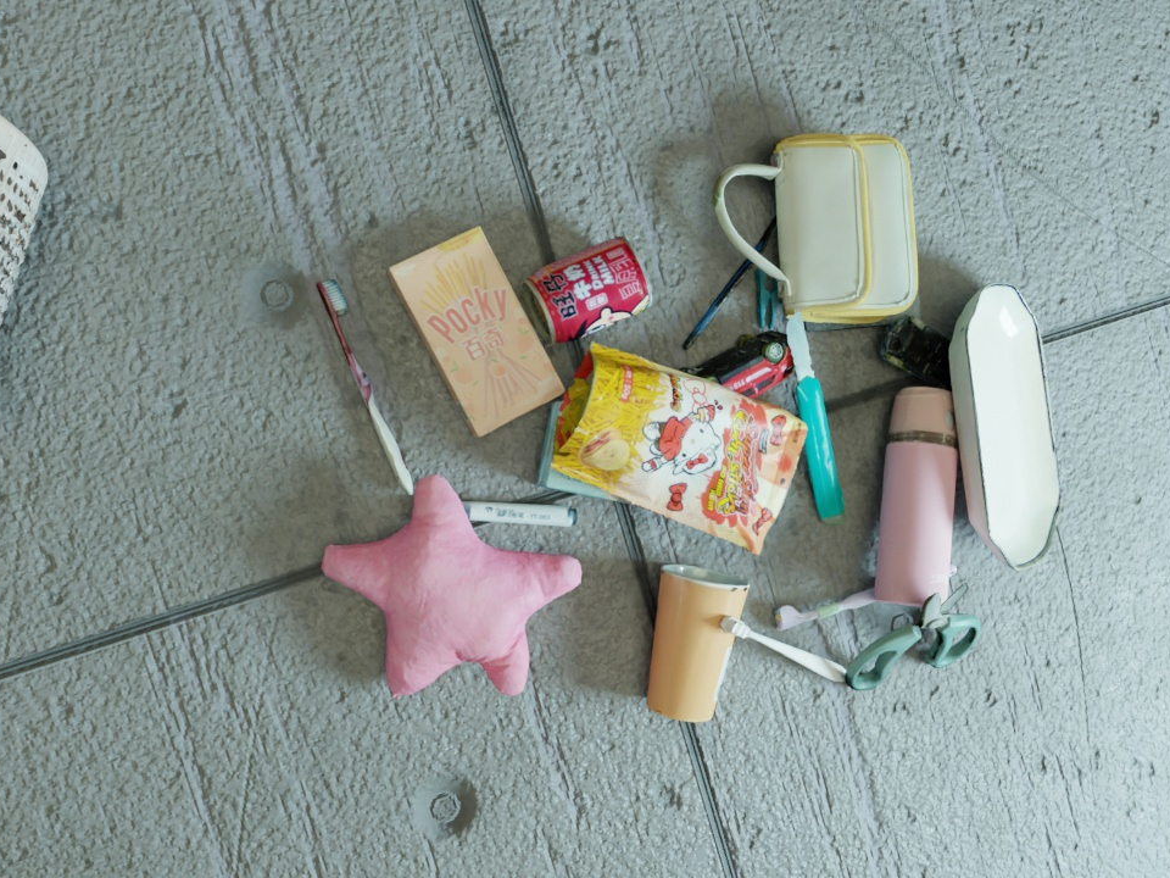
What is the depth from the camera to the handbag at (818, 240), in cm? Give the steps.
Opposite edges: (715, 215), (914, 215)
Real span across the view ≈ 17.6 cm
Span in the image = 914 - 715 = 199 px
Focal length ≈ 1120 px
Distance from the camera = focal length * real span / span in the image = 1120 * 17.6 / 199 = 99.1 cm
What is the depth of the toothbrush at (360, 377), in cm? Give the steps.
Opposite edges: (325, 280), (412, 494)
Real span across the view ≈ 18.9 cm
Span in the image = sqrt((412 - 325)^2 + (494 - 280)^2) = 231 px
Distance from the camera = focal length * real span / span in the image = 1120 * 18.9 / 231 = 91.6 cm
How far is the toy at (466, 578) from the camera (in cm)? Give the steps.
Opposite edges: (325, 548), (528, 673)
Real span across the view ≈ 19.3 cm
Span in the image = sqrt((528 - 325)^2 + (673 - 548)^2) = 238 px
Distance from the camera = focal length * real span / span in the image = 1120 * 19.3 / 238 = 90.8 cm
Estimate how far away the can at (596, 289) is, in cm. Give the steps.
Opposite edges: (538, 312), (641, 266)
Real span across the view ≈ 9.5 cm
Span in the image = sqrt((641 - 538)^2 + (312 - 266)^2) = 113 px
Distance from the camera = focal length * real span / span in the image = 1120 * 9.5 / 113 = 94.2 cm
